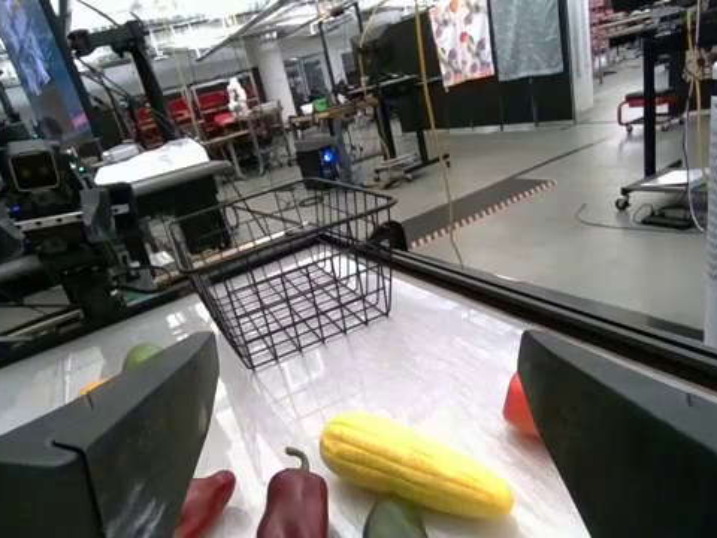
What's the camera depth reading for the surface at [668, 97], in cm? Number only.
312.7
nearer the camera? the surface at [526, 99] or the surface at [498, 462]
surface at [498, 462]
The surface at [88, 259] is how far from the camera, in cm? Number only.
62.6
